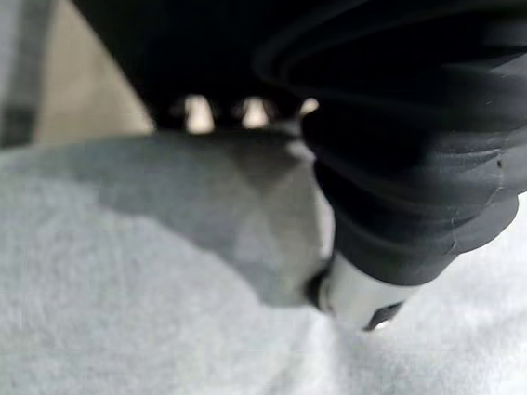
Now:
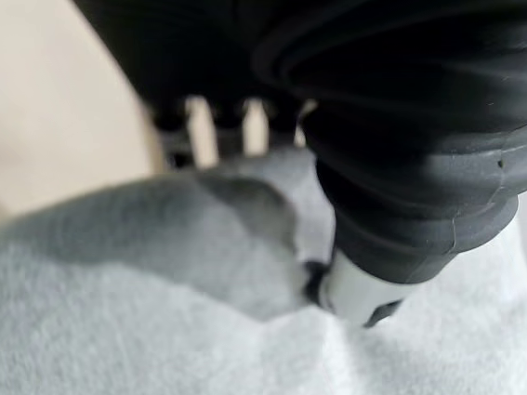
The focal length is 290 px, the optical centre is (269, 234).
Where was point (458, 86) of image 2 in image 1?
on the gripper
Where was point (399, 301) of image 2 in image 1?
on the gripper
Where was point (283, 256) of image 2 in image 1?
moved
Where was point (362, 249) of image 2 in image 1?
on the gripper
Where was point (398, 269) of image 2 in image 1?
on the gripper
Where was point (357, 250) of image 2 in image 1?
on the gripper
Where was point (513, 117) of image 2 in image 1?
on the gripper
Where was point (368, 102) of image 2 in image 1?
on the gripper
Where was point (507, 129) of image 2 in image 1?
on the gripper
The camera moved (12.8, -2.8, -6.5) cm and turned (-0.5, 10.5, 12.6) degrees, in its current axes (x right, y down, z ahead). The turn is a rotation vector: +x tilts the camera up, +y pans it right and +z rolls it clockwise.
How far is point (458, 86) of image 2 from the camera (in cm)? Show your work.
In image 1: it moves with the camera, so can't triangulate
Depth by eye ≈ 4.5 cm
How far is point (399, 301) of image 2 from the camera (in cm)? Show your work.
In image 1: it moves with the camera, so can't triangulate
Depth by eye ≈ 8.0 cm
